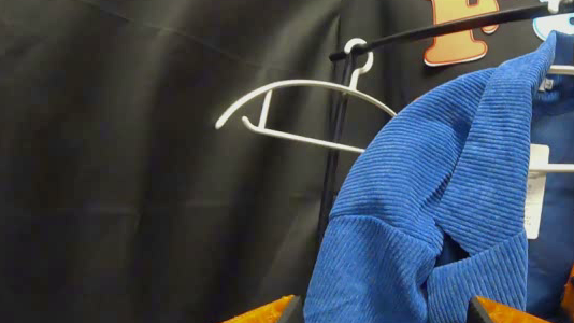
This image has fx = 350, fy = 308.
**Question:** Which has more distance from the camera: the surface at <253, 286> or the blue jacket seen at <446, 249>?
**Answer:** The surface at <253, 286>.

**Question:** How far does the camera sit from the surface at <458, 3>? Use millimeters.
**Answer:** About 767 mm.

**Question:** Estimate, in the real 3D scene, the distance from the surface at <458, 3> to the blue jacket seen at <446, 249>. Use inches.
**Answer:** About 33.6 in.

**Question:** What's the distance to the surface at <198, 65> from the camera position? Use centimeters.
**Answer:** About 68.7 cm.

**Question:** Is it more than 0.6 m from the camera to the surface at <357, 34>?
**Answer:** Yep.

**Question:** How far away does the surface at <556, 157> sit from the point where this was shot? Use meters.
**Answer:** About 0.228 m.

